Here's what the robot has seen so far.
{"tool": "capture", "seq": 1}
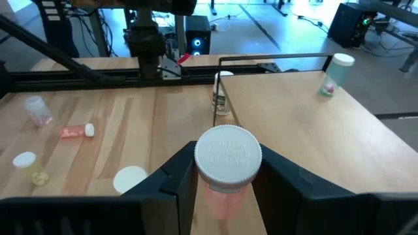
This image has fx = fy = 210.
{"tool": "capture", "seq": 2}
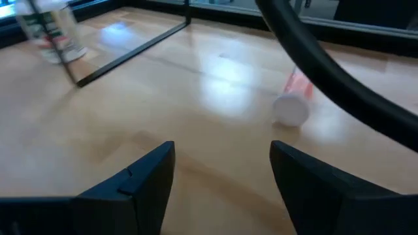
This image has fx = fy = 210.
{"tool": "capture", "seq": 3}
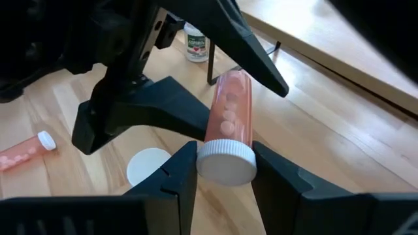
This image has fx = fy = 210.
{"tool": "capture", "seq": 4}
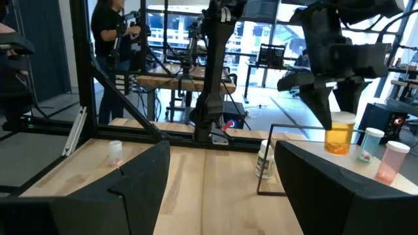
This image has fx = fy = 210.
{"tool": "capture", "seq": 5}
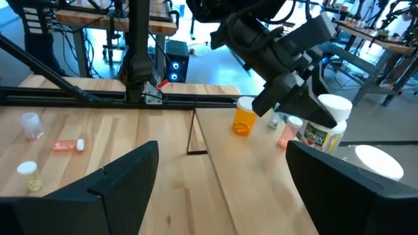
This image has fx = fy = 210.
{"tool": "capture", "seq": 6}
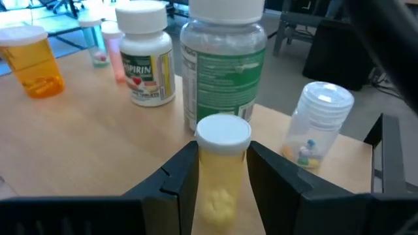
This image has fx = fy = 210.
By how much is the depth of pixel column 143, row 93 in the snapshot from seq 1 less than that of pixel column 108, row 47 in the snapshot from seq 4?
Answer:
110.6 centimetres
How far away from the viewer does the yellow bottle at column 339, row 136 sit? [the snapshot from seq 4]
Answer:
34.5 centimetres
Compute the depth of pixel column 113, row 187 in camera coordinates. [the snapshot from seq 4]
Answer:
6.2 centimetres
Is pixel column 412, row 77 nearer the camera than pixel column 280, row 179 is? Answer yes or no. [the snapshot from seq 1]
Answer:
No
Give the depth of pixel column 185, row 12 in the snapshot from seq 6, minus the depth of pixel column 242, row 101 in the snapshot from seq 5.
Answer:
303.7 centimetres
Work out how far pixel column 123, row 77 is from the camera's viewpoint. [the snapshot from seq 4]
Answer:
172.0 centimetres
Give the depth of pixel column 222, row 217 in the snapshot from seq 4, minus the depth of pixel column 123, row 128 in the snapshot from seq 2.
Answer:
25.5 centimetres
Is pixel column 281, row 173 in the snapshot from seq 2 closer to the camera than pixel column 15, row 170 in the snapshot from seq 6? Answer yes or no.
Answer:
Yes
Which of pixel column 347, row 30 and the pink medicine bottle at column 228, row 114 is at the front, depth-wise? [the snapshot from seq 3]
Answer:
The pink medicine bottle at column 228, row 114
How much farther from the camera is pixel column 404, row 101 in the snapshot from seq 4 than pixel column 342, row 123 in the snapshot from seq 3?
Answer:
293.1 centimetres
